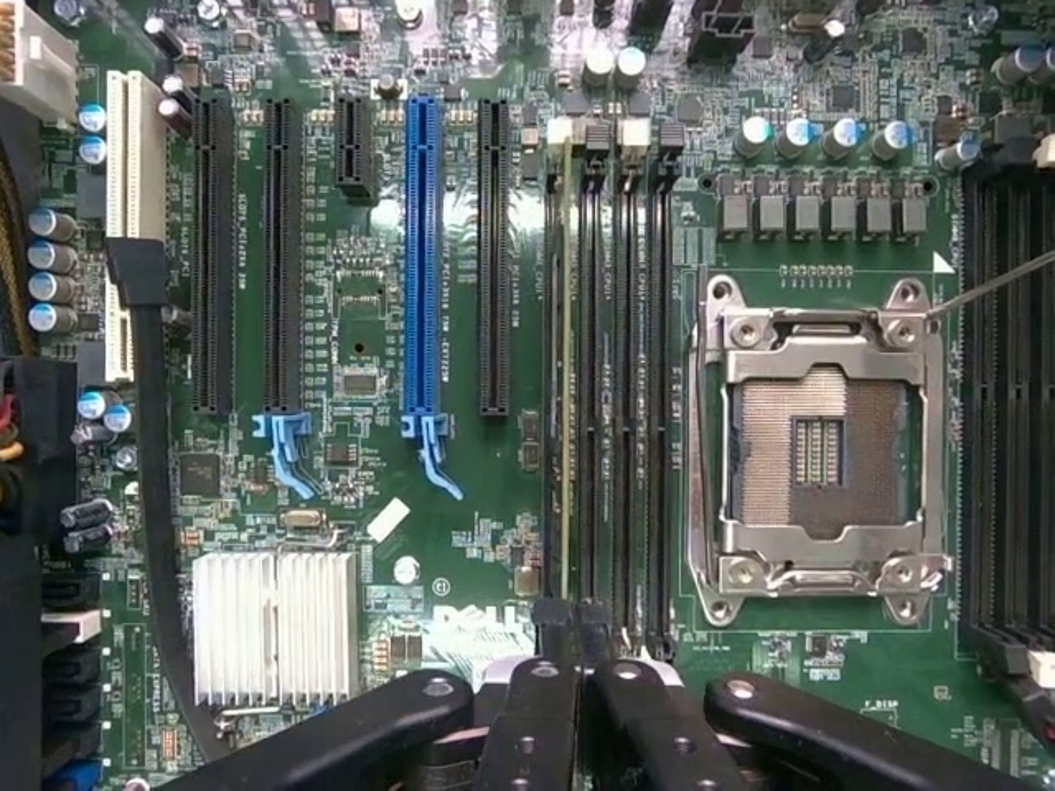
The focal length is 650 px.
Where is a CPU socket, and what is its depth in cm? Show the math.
Location: (815, 412)
Edge pixels: (817, 310), (817, 595)
Span in the image = 595 − 310 = 285 px
Actual span ≈ 8.3 cm
Depth = focal length × actual span / span in the image = 650 × 8.3 / 285 = 18.9 cm
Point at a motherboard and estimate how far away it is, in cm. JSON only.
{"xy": [548, 300], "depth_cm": 19.1}
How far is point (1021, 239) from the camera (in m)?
0.189
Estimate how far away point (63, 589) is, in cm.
18.4
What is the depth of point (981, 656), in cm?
18.9
